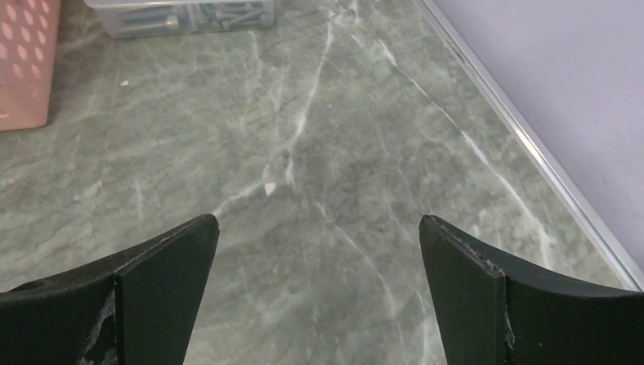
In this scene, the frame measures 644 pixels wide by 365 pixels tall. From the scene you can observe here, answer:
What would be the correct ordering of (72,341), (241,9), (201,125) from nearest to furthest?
(72,341), (201,125), (241,9)

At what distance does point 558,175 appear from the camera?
0.268 meters

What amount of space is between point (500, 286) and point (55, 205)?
0.241 meters

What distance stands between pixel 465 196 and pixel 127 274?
221mm

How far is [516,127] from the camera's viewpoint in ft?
0.931

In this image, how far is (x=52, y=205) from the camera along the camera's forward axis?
0.214 metres

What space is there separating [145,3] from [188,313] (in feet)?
0.770

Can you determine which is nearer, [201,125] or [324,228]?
[324,228]

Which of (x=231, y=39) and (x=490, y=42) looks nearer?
(x=231, y=39)

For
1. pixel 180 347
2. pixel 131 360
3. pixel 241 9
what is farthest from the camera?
pixel 241 9

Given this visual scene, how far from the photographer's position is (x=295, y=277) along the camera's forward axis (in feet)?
0.694

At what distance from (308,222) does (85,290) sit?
159mm

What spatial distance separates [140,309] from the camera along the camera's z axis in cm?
9.2

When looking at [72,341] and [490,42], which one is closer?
[72,341]

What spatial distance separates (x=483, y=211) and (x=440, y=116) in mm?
82

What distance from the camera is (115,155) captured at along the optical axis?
0.232 meters

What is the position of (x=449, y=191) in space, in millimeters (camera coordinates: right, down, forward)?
(91, 7, 249)

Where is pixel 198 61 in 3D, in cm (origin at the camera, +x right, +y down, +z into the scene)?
(-9.5, -9.3, 27.4)

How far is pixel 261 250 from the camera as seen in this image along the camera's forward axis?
0.216 metres

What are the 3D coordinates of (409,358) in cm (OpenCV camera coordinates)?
(4.9, 9.9, 19.9)

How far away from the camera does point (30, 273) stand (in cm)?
19.6

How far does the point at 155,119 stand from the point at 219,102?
0.147ft

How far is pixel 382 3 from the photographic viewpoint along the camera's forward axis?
1.088 ft
